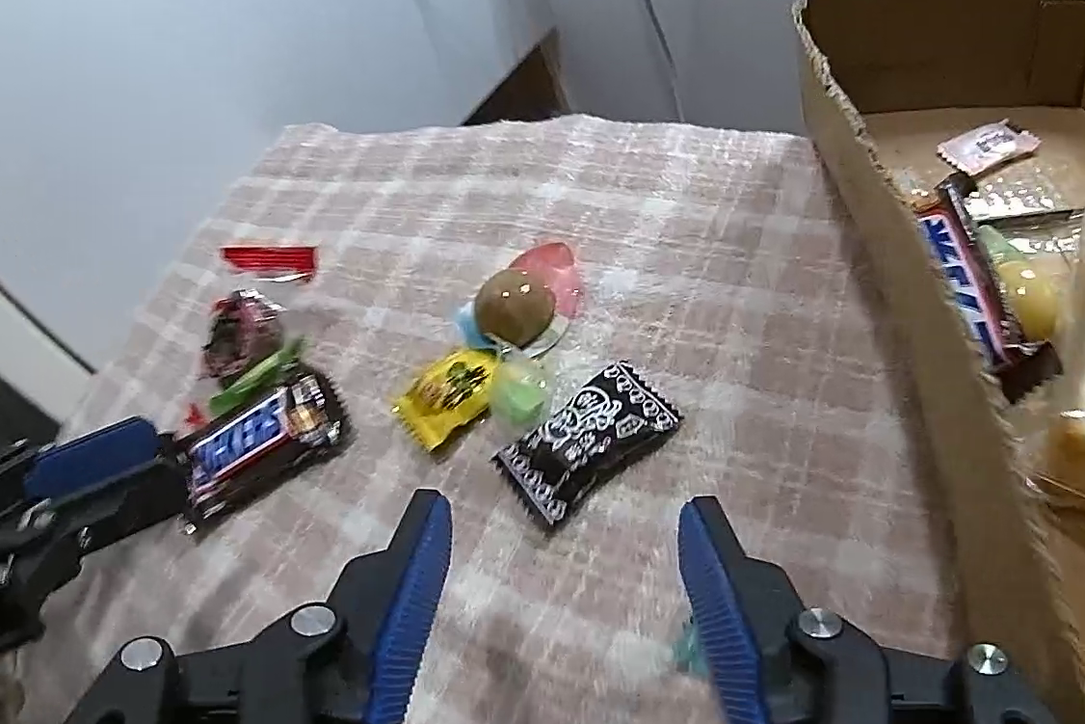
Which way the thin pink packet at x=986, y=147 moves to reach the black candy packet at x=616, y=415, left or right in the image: left.
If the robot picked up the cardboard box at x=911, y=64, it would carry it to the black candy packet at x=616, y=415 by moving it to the left in the frame.
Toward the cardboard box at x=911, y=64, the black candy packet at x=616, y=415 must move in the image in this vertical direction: up.
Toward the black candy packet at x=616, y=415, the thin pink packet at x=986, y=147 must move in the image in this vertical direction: down.
